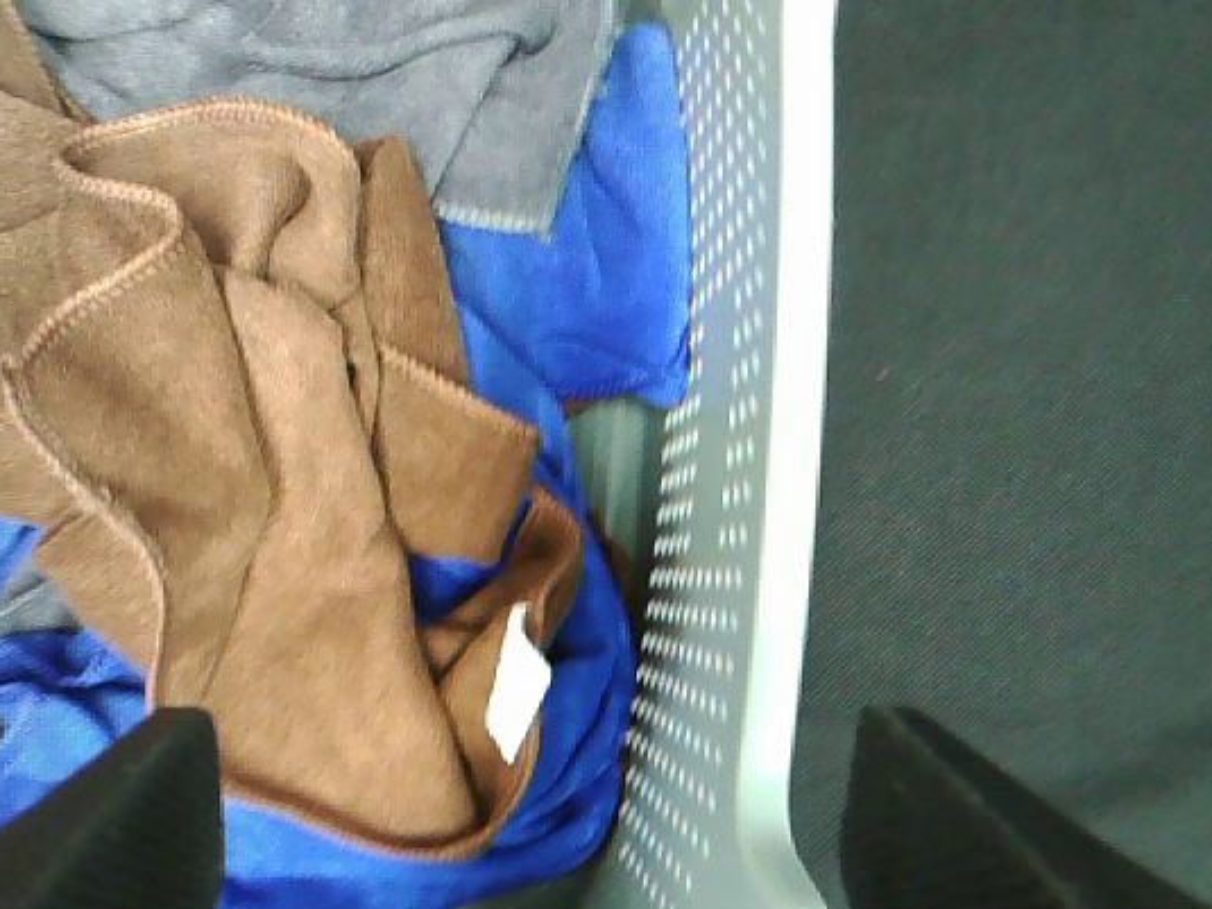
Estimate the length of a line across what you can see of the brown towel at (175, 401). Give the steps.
Real size ≈ 14.2 cm
Edge pixels: (94, 625), (282, 107)
Size in pixels = √((282 - 94)² + (625 - 107)²) = 551 px
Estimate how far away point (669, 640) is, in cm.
32.5
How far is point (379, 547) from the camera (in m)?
0.299
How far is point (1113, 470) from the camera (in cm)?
41.4
